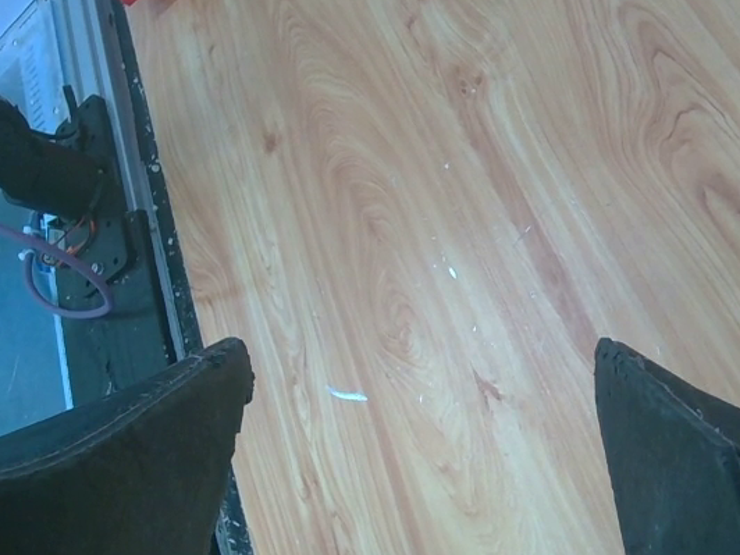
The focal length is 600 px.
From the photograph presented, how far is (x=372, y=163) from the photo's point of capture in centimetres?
41.7

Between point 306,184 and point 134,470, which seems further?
point 306,184

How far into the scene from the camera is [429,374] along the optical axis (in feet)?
1.18

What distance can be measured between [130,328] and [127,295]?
3.0 centimetres

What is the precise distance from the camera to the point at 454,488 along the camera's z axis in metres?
0.34

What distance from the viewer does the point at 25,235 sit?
55.4 cm

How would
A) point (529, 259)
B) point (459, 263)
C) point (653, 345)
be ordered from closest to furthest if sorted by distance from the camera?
point (653, 345) < point (529, 259) < point (459, 263)

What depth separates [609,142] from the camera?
322 mm

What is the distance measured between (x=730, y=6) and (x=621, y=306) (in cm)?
17.1

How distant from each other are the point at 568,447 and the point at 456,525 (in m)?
0.08

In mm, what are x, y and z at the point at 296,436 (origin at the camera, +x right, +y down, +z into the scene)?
(-48, 107, 409)

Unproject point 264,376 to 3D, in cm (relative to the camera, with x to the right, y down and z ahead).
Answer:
(-7.3, 7.1, 43.6)

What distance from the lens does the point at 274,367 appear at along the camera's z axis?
0.43 metres

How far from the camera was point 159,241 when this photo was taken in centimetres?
53.4

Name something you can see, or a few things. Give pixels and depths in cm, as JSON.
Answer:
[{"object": "wooden table", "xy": [690, 121], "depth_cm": 29.8}]

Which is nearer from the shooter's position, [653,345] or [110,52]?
[653,345]

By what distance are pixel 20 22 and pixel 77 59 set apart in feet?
0.51

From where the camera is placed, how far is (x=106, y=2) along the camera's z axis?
66.3 cm
